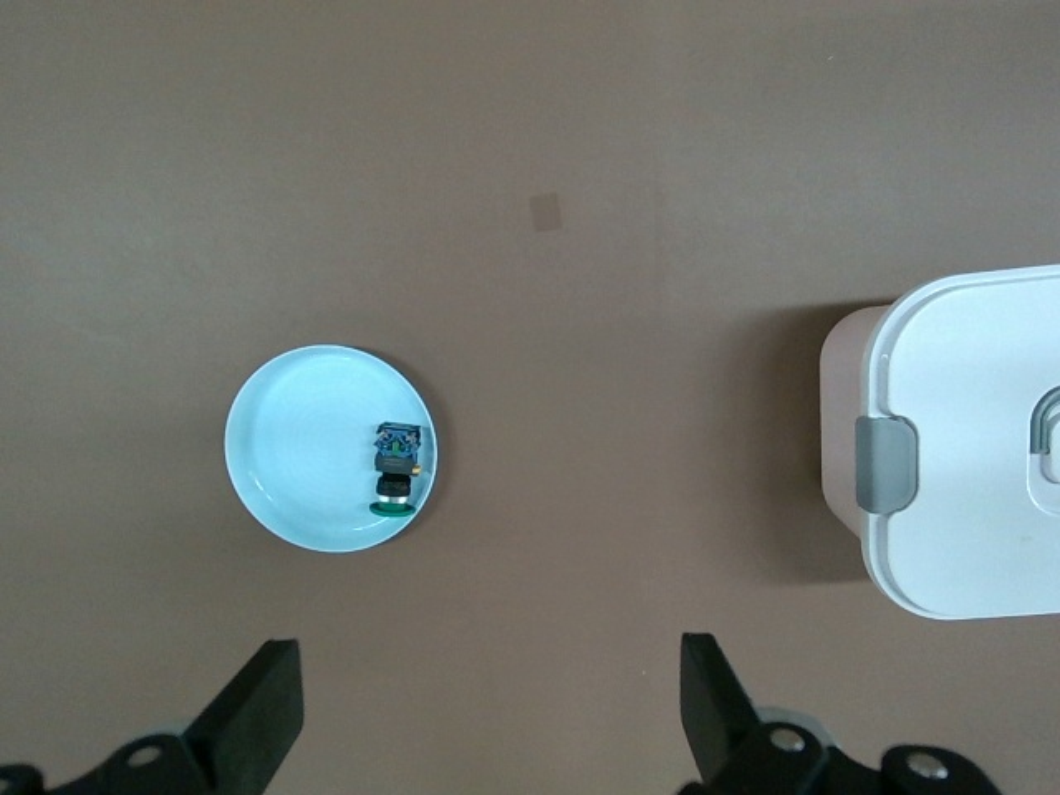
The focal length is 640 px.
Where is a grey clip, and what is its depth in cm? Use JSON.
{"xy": [886, 471], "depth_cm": 40.7}
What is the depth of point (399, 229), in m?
0.54
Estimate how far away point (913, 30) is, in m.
0.52
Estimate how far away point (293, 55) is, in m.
0.52
